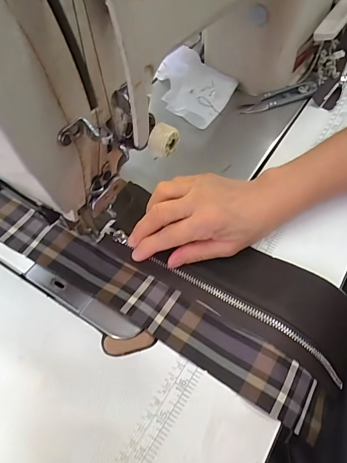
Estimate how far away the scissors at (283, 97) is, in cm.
41.8
